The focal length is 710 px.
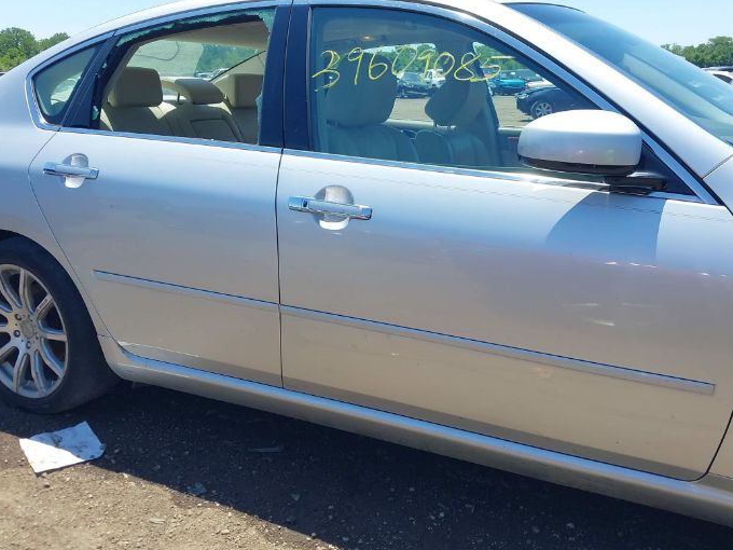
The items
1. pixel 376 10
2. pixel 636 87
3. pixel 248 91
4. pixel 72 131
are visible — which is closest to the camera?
pixel 636 87

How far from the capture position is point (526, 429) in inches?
83.0

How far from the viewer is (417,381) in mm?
2226

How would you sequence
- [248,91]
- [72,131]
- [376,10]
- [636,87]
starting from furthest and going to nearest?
[248,91], [72,131], [376,10], [636,87]

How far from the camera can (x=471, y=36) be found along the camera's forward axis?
2.24m

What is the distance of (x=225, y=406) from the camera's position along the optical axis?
10.6 ft

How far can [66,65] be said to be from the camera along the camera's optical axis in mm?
2998

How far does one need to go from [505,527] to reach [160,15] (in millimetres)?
2321

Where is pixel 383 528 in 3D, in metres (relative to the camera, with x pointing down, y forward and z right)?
(0.85, 2.41, 0.06)

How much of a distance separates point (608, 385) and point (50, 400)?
2.30 meters

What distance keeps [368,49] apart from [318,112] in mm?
291

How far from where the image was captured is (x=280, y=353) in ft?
8.06

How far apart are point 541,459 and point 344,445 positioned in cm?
100

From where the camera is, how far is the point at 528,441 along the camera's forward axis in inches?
83.8

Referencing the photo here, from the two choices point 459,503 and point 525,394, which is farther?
point 459,503

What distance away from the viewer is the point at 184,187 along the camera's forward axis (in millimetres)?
2496

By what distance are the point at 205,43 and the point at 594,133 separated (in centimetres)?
213

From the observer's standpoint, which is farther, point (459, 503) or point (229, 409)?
point (229, 409)

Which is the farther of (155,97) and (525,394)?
(155,97)

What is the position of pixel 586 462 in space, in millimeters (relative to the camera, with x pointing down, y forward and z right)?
(543, 2053, 641)

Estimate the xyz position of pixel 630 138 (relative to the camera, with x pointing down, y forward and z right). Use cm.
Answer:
(-36, 181, 69)

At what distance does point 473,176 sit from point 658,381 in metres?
0.78

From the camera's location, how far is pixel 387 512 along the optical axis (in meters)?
2.49
